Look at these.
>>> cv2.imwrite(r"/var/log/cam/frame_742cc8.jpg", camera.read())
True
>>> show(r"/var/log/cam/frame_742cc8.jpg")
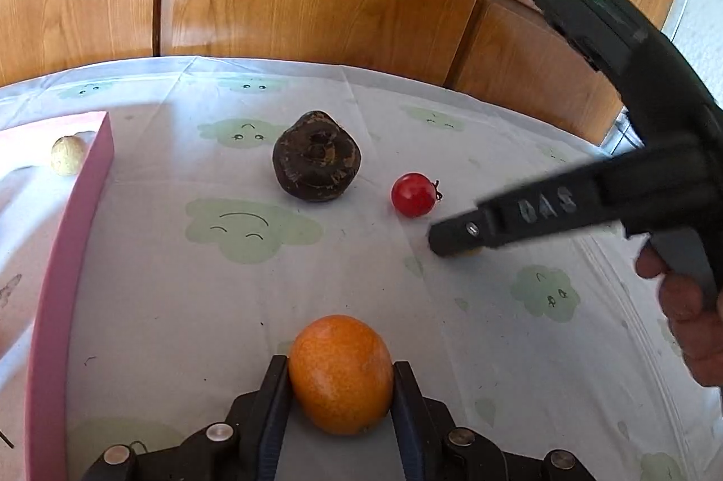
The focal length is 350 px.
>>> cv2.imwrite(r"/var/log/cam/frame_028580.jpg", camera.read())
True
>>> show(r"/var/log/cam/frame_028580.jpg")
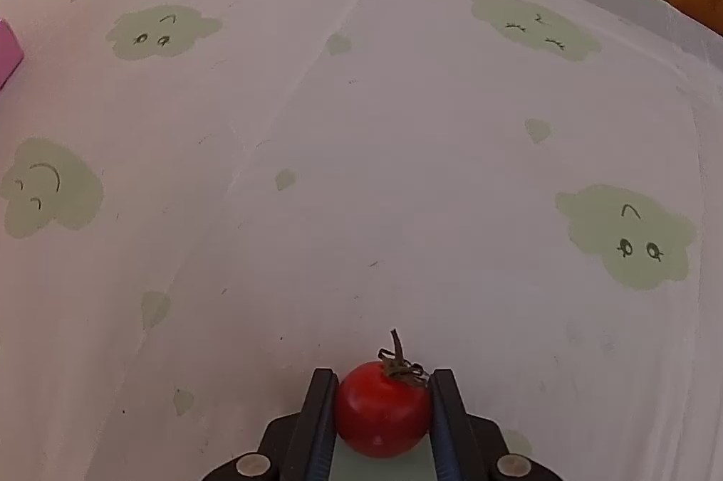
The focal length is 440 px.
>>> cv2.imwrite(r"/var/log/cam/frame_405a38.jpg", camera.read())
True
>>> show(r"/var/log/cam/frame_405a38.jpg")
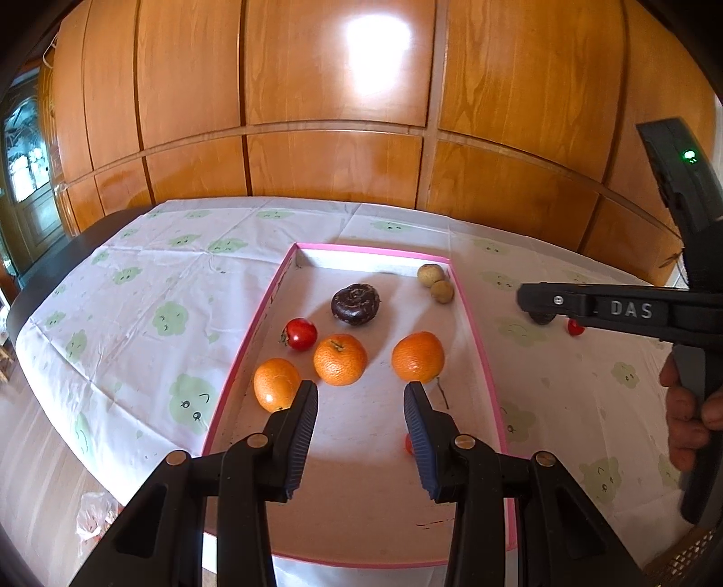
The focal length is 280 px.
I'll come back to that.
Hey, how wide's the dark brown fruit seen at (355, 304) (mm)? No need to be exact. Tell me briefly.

Probably around 44mm.

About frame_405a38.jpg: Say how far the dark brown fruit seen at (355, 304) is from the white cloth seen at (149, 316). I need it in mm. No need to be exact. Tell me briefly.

Around 244mm.

